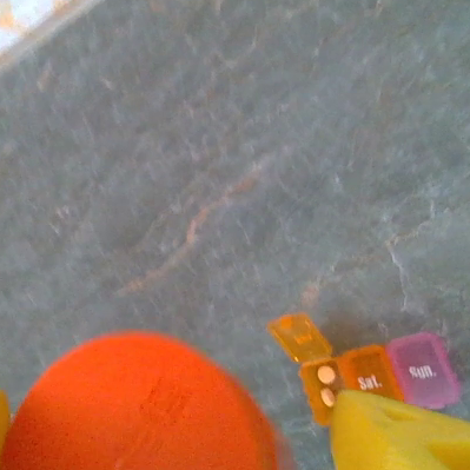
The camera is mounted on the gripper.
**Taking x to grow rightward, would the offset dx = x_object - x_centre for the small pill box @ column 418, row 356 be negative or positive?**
positive

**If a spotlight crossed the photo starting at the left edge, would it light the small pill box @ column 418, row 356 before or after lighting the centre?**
after

